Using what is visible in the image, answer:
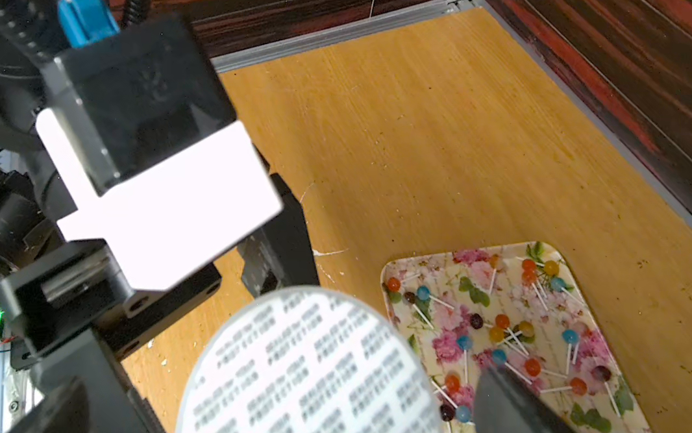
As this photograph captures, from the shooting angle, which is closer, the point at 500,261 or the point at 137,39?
the point at 137,39

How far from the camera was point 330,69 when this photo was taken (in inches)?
26.74

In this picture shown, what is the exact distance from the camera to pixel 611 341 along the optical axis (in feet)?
1.763

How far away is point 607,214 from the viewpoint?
2.011 ft

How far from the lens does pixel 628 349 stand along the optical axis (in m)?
0.536

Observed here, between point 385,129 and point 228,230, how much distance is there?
22.33 inches

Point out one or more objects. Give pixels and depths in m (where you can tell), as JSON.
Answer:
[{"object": "pale lid", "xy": [311, 409]}, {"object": "flowered tray", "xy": [599, 409], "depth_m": 0.499}, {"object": "candies", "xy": [502, 321], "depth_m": 0.515}]

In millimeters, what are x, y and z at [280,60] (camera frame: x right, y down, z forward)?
(-106, -238, 676)

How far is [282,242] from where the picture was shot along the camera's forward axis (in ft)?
0.537

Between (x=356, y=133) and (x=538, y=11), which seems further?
(x=538, y=11)

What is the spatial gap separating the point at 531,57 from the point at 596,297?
1.204ft

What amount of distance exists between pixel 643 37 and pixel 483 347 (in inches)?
16.91

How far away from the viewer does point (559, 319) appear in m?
0.536

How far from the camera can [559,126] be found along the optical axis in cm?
67.6

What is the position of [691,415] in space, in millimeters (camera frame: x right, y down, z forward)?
(325, 172, 514)

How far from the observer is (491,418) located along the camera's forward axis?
4.29 inches

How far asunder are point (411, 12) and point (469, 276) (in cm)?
48.3

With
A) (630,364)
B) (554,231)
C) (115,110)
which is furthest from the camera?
(554,231)
